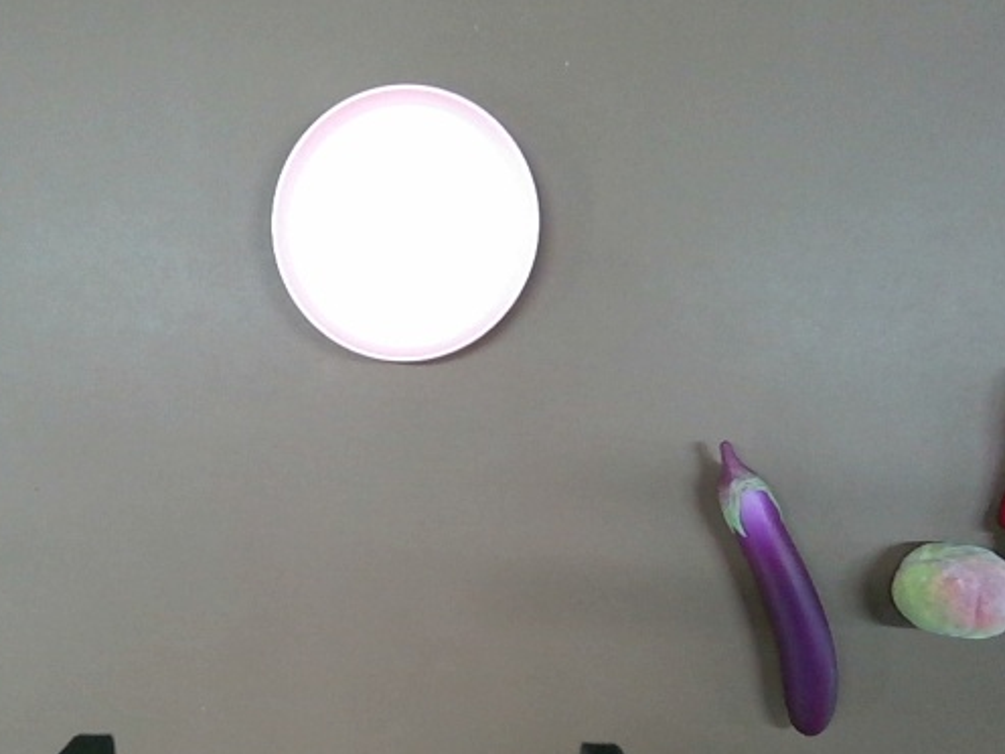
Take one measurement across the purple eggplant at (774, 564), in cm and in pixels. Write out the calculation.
Physical size ≈ 22.5 cm
Edge pixels: (740, 460), (826, 724)
Apparent size = sqrt((826 - 740)^2 + (724 - 460)^2) = 278 px
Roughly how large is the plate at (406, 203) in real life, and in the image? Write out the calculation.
Physical size ≈ 19.8 cm
Edge pixels: (405, 86), (405, 361)
Apparent size = 361 - 86 = 275 px
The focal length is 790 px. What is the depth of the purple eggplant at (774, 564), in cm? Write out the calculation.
Distance = focal length * physical size / apparent size = 790 * 22.5 / 278 = 63.9 cm
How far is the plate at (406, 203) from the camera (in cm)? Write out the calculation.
Distance = focal length * physical size / apparent size = 790 * 19.8 / 275 = 56.9 cm
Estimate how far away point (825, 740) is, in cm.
65.8
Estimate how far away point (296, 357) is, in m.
0.625
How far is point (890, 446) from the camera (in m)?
0.616
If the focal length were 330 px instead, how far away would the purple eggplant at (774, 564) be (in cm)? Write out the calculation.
Distance = focal length * physical size / apparent size = 330 * 22.5 / 278 = 26.7 cm
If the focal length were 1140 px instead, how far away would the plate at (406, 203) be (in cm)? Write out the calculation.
Distance = focal length * physical size / apparent size = 1140 * 19.8 / 275 = 82.1 cm
